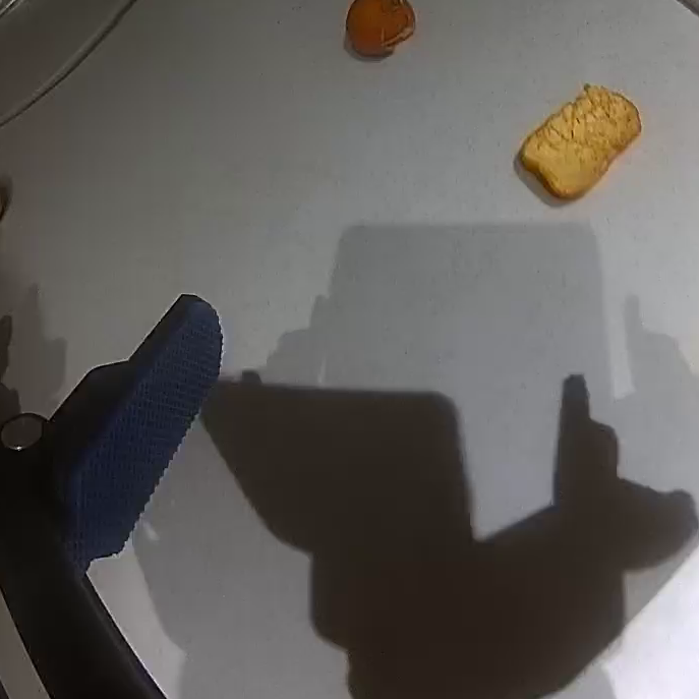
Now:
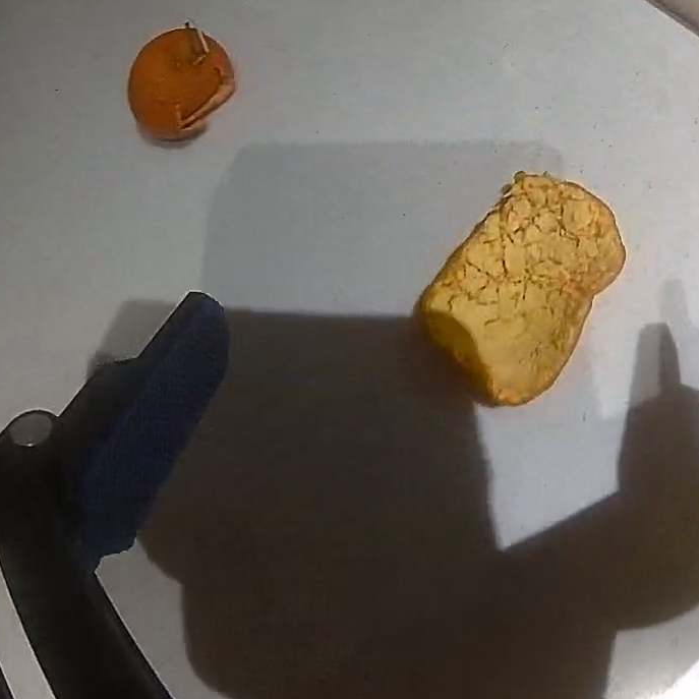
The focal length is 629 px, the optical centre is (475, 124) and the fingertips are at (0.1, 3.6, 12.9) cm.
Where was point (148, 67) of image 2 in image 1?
[363, 7]
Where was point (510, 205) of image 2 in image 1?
[579, 102]
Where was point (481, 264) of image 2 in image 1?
[559, 130]
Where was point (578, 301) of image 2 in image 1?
[611, 152]
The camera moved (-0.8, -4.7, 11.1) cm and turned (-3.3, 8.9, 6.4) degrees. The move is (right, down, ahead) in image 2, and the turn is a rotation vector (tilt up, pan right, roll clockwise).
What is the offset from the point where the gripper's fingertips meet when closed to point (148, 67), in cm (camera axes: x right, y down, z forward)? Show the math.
Same point in image 1: (363, 7)
Lens distortion: too large to triangulate
Depth ≈ 17.1 cm
Right of the camera ≈ -9.9 cm
Down from the camera ≈ -1.7 cm
Offset = (right, down, depth) - fingertips = (-9.9, -1.7, 17.1) - (0.1, 3.6, 12.9) = (-10.0, -5.3, 4.2) cm
If I closed now, would that point be between the fingertips? no
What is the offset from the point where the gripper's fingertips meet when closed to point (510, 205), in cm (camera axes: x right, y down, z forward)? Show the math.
Same point in image 1: (579, 102)
Lens distortion: small
Corrected for the turn = (579, 102) rotated by (3.3, -8.9, -6.4) degrees = (476, 60)
Disparity in y = 60 - 205 = -145 px
Pixels from centre = 60 - 124 = -64 px
Depth = (focal length * move down - pixels from centre * move ahead) / disparity = (629 * (-4.7) - (-64) * 11.1) / (-145) = (-2956.3 - (-710.4)) / (-145) = -2245.9 / (-145) = 15.5 cm
Right of the camera = (x - centre x) * depth / focal length = (510 - 475) * 15.5 / 629 = 0.9 cm
Down from the camera = (y - centre y) * depth / focal length = (205 - 124) * 15.5 / 629 = 2.0 cm
Offset = (right, down, depth) - fingertips = (0.9, 2.0, 15.5) - (0.1, 3.6, 12.9) = (0.8, -1.6, 2.6) cm
If I closed now, would that point be between the fingertips? no
